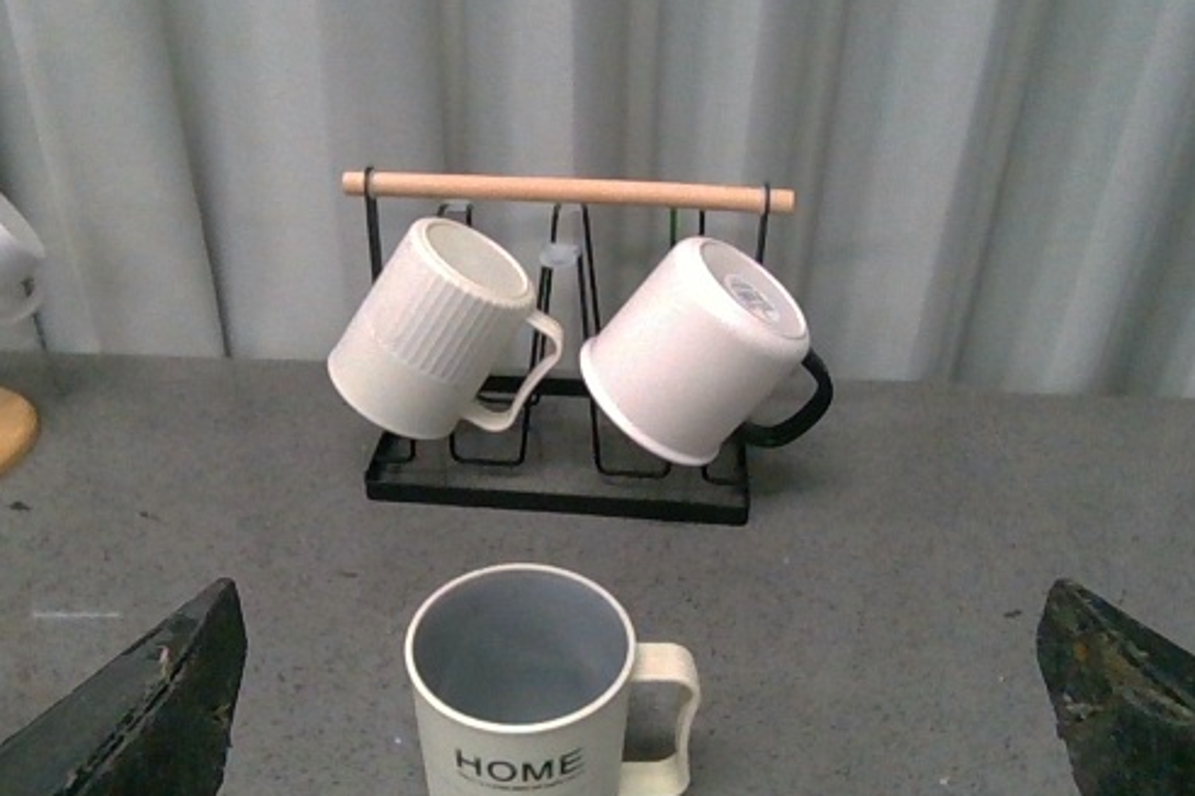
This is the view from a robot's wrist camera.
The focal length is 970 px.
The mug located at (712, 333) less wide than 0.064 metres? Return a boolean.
False
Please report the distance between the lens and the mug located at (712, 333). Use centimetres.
Approximately 46.7 centimetres
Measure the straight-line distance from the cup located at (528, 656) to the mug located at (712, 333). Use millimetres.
Approximately 175 millimetres
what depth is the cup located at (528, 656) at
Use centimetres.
Approximately 40.8 centimetres
